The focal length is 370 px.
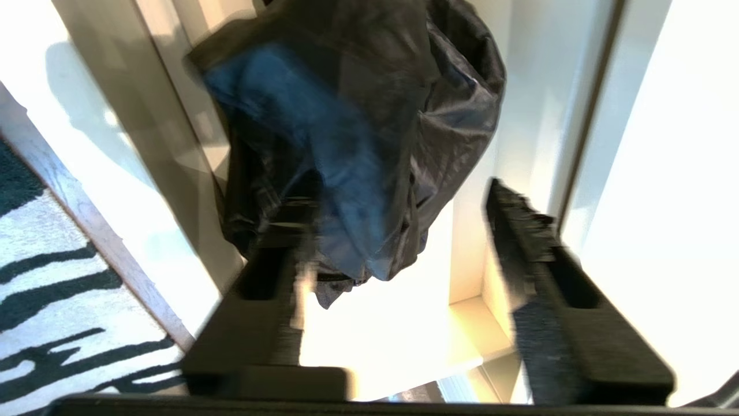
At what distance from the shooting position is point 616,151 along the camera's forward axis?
5.86 inches

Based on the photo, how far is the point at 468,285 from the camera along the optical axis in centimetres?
38.4

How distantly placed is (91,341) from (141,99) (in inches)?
29.42

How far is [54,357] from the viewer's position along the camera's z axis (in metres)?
0.651

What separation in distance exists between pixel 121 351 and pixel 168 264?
734 mm

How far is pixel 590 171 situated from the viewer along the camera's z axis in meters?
0.160

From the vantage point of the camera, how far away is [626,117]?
0.140m

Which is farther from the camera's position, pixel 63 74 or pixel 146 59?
pixel 146 59

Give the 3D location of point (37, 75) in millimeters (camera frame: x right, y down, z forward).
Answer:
(-74, -30, 82)

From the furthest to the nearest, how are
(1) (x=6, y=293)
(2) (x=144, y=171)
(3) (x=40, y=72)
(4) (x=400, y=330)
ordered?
(1) (x=6, y=293), (4) (x=400, y=330), (2) (x=144, y=171), (3) (x=40, y=72)

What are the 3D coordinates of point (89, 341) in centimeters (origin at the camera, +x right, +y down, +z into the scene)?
(-50.1, 23.2, 65.2)

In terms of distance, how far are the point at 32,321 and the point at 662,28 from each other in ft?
2.740

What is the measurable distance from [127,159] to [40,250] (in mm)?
603

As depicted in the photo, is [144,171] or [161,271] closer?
[144,171]

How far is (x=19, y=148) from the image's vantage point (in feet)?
1.501

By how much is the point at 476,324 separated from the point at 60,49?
373 millimetres

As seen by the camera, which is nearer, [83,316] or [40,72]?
[40,72]

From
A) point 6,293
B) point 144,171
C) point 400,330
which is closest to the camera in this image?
point 144,171

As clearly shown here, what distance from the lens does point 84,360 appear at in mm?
674

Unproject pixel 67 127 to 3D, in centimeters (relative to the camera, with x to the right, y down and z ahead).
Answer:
(-7.4, -2.0, 9.0)

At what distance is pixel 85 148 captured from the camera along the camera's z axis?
95 millimetres

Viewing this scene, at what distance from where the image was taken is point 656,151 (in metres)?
0.158

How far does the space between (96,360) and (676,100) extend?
889mm
